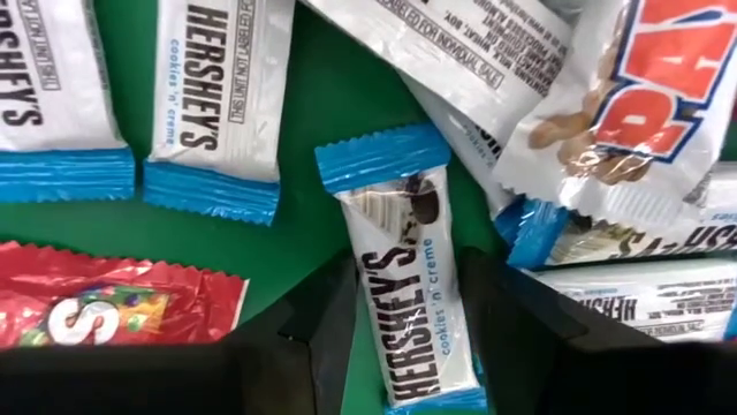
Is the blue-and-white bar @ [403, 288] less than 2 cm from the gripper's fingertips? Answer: Yes
